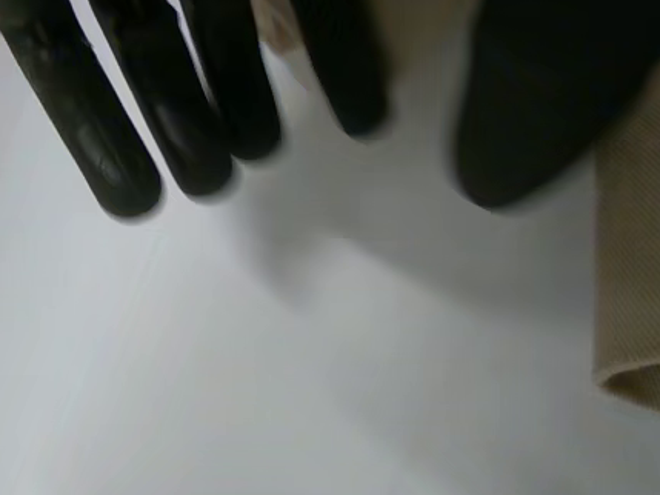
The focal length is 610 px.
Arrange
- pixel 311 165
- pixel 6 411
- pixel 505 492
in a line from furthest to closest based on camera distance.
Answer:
pixel 6 411 > pixel 311 165 > pixel 505 492

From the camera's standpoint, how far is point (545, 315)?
12.5 cm

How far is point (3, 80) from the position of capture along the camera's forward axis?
46.8 cm

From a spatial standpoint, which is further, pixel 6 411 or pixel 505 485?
pixel 6 411

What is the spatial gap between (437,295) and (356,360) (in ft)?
0.094

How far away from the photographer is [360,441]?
150mm

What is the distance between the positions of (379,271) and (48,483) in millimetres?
182

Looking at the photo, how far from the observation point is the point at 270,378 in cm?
17.6

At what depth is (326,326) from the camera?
167 mm

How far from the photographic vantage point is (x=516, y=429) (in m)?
0.125

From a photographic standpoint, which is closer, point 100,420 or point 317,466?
point 317,466

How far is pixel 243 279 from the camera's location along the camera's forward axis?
196 mm

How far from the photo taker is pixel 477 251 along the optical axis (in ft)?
0.458

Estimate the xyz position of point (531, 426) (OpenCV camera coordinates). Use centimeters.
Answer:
(4.0, 3.5, 12.3)

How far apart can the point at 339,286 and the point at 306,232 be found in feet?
0.073

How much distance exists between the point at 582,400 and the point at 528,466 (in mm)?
17

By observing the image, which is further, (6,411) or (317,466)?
(6,411)

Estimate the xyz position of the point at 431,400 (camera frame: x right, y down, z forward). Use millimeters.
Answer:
(23, 35, 140)

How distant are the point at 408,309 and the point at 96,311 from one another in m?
0.161

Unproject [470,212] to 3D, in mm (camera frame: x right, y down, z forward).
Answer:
(33, -8, 143)

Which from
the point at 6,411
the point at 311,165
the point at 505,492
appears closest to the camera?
the point at 505,492

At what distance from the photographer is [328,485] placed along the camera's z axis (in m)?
0.153
